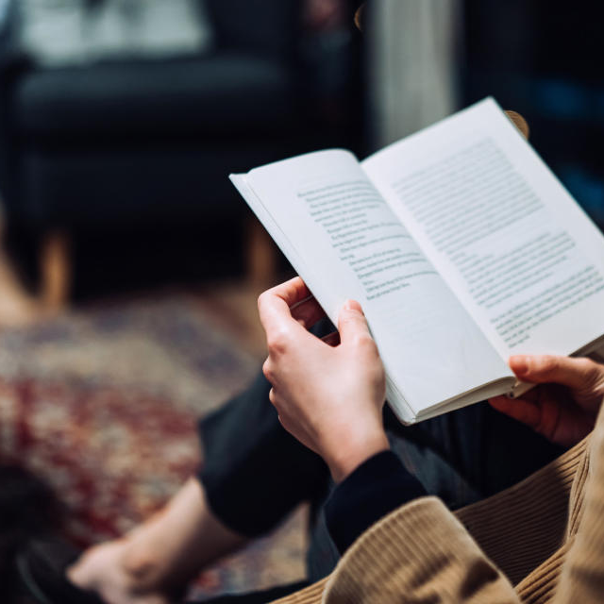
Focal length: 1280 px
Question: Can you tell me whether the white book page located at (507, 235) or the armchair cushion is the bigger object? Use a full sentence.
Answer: The bigger of the two, the white book page located at (507, 235) or the armchair cushion, is the armchair cushion.

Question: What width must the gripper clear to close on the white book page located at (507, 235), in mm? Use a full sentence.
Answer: A gripper closing on the white book page located at (507, 235) needs an opening of about 115 millimeters.

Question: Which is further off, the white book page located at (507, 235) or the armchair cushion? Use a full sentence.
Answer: Between the white book page located at (507, 235) and the armchair cushion, the object deeper in the scene is the armchair cushion.

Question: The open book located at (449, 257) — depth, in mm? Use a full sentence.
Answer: The photo places the open book located at (449, 257) at a depth of 960 millimeters.

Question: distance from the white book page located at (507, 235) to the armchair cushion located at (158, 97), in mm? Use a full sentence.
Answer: The actual distance between the white book page located at (507, 235) and the armchair cushion located at (158, 97) is close to 1407 millimeters.

